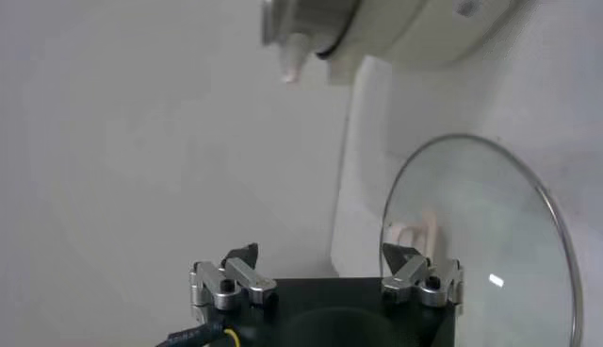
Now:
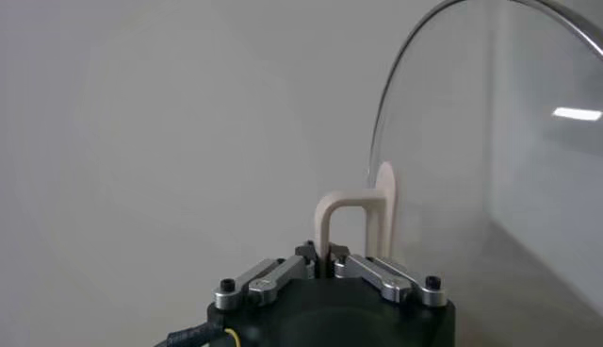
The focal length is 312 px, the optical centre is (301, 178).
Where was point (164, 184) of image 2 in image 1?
[6, 186]
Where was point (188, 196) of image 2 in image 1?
[38, 205]
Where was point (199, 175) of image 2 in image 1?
[57, 184]
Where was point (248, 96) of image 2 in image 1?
[133, 117]
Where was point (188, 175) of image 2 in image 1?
[43, 182]
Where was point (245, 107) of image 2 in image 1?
[128, 126]
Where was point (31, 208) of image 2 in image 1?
out of view
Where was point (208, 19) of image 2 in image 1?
[106, 34]
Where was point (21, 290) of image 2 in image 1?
out of view
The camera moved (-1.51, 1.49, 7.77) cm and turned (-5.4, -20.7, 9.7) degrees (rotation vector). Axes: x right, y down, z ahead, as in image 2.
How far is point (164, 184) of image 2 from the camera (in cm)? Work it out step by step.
Match in image 1: (6, 186)
Lens distortion: small
With the camera's turn undone = (6, 186) rotated by (5.4, 20.7, -9.7) degrees = (173, 189)
Parallax in x = 173 - 164 = 9 px, too small to triangulate
Estimated depth ≈ 69.0 cm
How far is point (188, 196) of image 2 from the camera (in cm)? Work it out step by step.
Match in image 1: (38, 205)
Lens distortion: small
With the camera's turn undone = (38, 205) rotated by (5.4, 20.7, -9.7) degrees = (196, 200)
Parallax in x = 196 - 188 = 8 px, too small to triangulate
Estimated depth ≈ 69.5 cm
